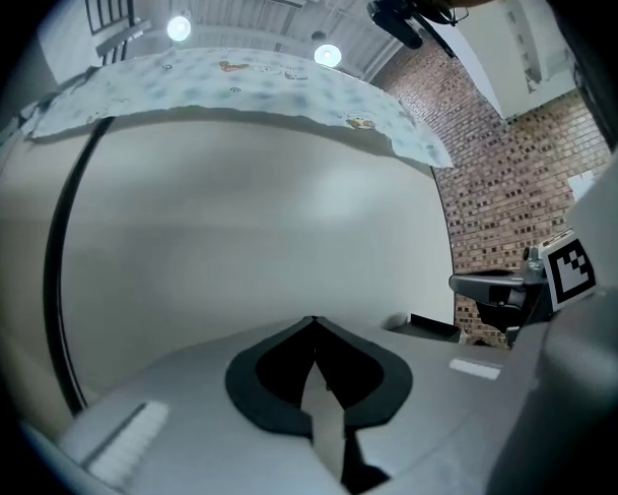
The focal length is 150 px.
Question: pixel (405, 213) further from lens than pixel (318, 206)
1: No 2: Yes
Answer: 2

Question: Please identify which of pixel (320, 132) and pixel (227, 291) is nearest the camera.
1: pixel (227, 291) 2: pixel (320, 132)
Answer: 1

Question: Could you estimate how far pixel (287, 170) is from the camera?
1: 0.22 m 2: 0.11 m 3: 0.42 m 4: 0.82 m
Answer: 1

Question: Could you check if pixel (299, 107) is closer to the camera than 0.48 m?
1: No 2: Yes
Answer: 2

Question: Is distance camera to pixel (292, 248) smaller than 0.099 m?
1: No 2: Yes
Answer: 1

